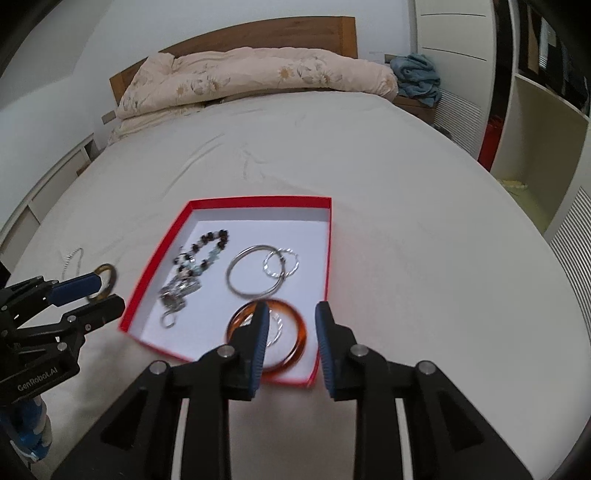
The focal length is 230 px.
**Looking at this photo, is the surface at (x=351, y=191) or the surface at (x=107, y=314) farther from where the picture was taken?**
surface at (x=351, y=191)

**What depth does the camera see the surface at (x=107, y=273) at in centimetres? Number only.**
26.8

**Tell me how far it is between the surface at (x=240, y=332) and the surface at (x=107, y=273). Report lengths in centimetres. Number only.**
32.1

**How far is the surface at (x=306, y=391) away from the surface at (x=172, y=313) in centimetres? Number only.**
16.1

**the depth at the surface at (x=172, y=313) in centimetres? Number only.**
21.8

